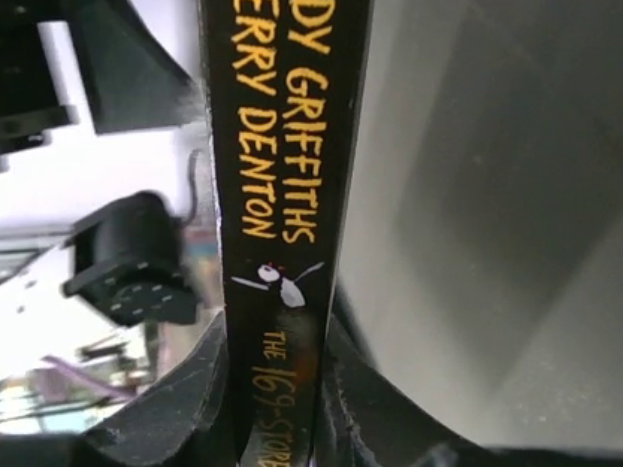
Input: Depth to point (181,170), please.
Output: 76.5 cm
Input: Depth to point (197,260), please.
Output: 43.9 cm
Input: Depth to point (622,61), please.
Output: 15.2 cm
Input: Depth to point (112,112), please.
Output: 24.5 cm
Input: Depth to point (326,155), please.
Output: 7.3 cm
